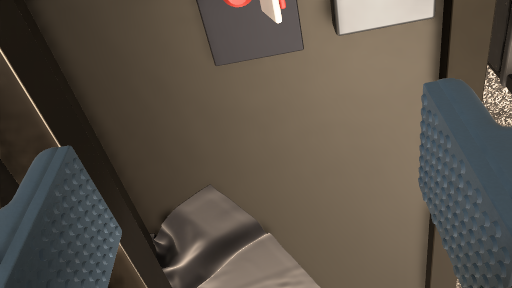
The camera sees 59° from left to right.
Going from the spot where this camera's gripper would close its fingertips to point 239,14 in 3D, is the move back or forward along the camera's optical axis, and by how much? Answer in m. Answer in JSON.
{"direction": "forward", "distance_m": 0.286}

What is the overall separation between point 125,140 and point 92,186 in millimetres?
403

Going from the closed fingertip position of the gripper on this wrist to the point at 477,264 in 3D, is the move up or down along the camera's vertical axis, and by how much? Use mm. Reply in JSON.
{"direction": "down", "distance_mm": 19}

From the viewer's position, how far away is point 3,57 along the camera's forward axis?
34.1 cm

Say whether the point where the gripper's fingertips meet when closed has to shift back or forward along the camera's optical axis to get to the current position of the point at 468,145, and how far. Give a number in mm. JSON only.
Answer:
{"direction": "back", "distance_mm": 37}

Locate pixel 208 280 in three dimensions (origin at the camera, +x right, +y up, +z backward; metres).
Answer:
(-0.072, -0.208, -0.688)

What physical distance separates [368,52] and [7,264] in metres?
0.414

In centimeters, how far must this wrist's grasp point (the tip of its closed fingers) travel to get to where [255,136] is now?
39.0

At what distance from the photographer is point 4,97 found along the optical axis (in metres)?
0.363

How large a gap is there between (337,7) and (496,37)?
52.2cm

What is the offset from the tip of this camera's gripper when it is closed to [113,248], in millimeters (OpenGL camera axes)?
(-43, -26, -7)

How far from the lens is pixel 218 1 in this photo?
1.342 feet

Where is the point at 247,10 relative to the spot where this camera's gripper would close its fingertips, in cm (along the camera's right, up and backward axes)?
(-0.7, 12.9, -28.4)

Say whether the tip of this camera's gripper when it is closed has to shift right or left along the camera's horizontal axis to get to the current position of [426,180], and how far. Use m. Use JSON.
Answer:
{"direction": "right", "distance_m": 0.048}

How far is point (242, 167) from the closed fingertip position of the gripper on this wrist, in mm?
420

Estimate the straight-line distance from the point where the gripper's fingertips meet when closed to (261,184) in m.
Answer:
0.440

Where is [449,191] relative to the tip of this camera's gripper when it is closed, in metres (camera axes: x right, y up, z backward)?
(0.046, -0.005, 0.027)

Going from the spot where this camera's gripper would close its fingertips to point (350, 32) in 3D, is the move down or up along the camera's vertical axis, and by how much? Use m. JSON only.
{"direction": "up", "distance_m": 0.108}

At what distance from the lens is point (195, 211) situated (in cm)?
59.7

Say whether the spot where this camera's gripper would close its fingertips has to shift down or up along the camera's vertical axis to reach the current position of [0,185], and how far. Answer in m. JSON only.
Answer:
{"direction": "down", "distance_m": 0.033}
